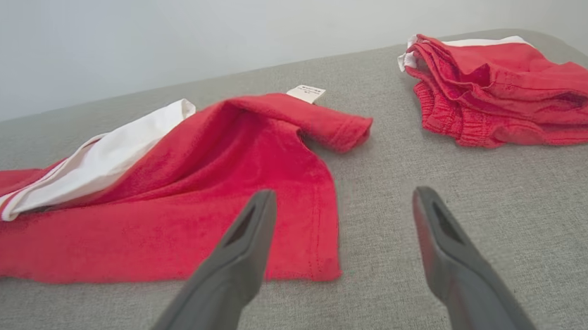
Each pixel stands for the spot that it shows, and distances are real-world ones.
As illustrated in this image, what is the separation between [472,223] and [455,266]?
0.510 ft

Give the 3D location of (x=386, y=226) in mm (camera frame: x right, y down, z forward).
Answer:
(63, 41, 225)

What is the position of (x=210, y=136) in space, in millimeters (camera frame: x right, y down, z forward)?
(-61, -21, 273)

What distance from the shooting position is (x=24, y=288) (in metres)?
0.261

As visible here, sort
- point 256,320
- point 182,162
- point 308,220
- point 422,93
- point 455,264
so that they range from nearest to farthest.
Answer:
point 455,264 < point 256,320 < point 308,220 < point 182,162 < point 422,93

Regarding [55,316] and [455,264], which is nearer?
[455,264]

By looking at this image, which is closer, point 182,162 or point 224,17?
point 182,162

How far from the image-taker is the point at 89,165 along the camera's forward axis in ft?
0.970

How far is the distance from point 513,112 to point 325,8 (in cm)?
43.3

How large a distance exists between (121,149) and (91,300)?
0.393ft

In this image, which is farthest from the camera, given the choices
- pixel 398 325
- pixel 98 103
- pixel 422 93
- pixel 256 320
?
pixel 98 103

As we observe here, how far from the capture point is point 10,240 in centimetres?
26.8

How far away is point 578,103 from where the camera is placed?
223mm

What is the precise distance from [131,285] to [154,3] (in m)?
0.504

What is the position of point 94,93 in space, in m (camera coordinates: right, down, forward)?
(-0.356, -0.128, 0.697)

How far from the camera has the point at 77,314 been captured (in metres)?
0.236

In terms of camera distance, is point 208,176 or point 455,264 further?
point 208,176

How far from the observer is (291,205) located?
0.249 metres

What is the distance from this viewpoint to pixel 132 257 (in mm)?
247

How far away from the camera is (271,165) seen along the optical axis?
10.80 inches

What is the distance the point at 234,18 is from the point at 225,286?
0.600 m

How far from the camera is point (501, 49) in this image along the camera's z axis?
32.4 cm

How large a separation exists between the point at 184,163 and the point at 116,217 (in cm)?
5.8
